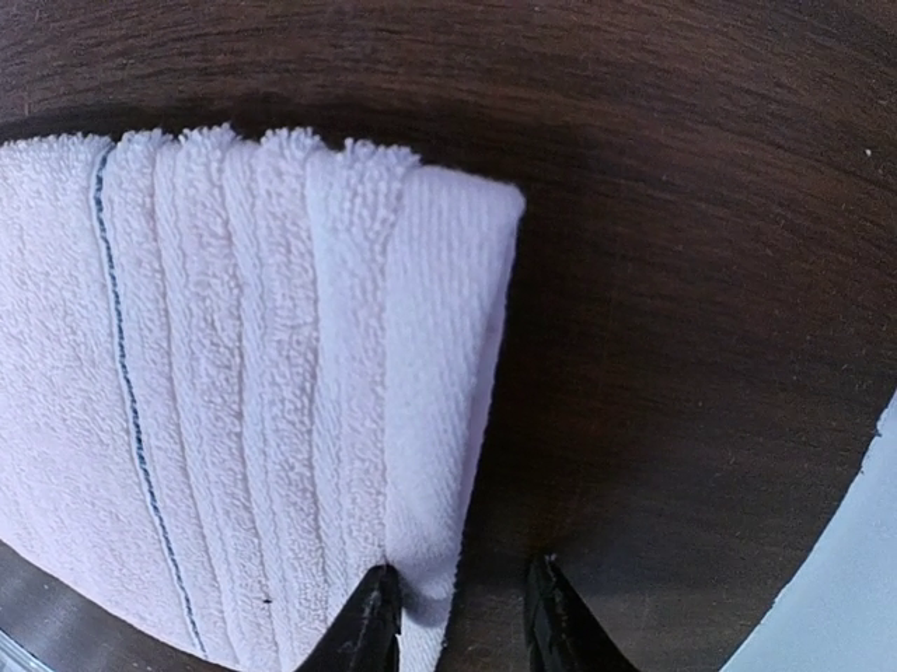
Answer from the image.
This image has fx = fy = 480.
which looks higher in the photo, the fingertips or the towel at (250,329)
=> the towel at (250,329)
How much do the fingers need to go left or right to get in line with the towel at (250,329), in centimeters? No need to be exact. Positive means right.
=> -3
